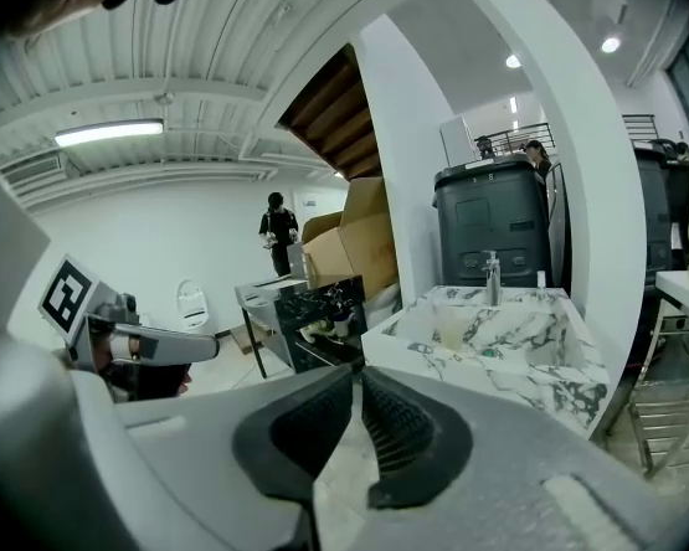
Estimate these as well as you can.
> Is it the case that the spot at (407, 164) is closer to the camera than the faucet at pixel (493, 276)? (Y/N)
N
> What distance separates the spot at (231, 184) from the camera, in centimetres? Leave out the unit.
265.8
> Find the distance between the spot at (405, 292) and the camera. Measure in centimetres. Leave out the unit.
106.1
